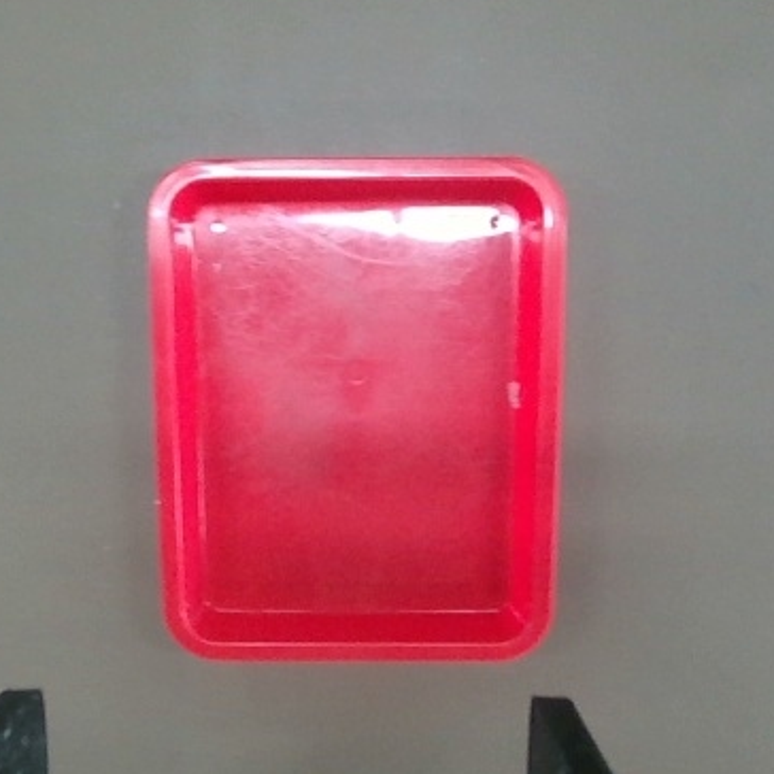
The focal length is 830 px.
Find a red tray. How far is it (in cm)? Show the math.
Pixel: (360, 309)
Edge pixels: (358, 160), (358, 658)
Size in the image = 658 - 160 = 498 px
Physical size: about 33.0 cm
Depth = focal length * physical size / size in the image = 830 * 33.0 / 498 = 55.0 cm
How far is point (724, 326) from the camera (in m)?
0.553
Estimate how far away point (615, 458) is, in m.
0.568
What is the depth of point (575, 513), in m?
0.574
